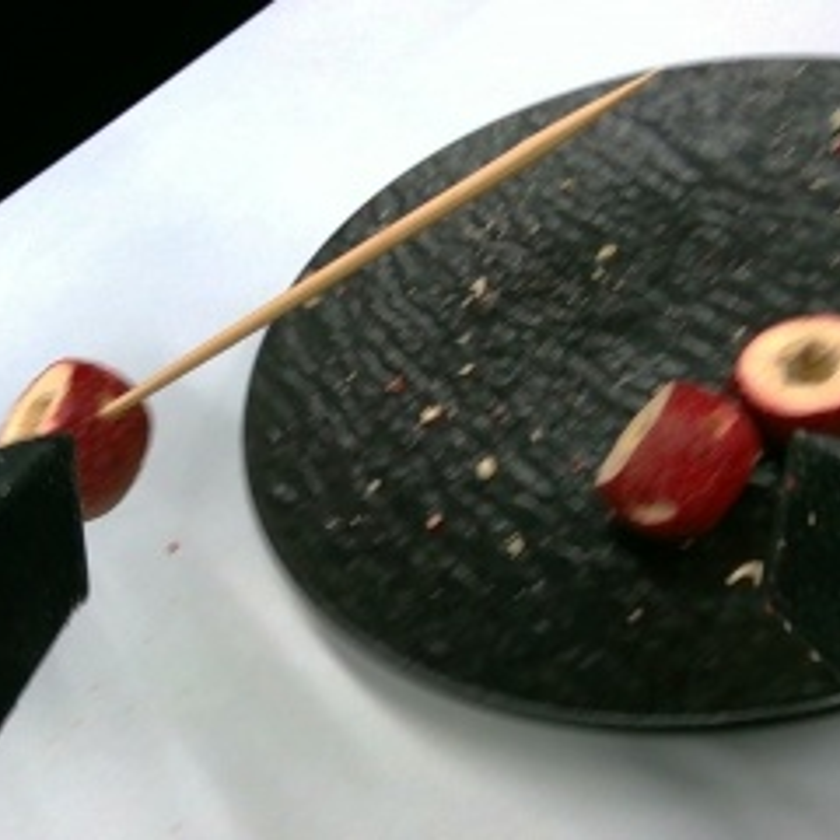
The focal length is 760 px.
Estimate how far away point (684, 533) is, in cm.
14.4
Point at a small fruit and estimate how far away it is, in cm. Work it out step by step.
Pixel: (687, 449)
Edge pixels: (631, 526), (731, 400)
Size in the image = sqrt((731 - 631)**2 + (526 - 400)**2) = 161 px
Real size ~ 3.0 cm
Depth = focal length * real size / size in the image = 760 * 3.0 / 161 = 14.2 cm
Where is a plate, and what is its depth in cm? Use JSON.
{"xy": [789, 187], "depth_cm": 20.3}
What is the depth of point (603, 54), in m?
0.31
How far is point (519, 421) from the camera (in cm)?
19.5
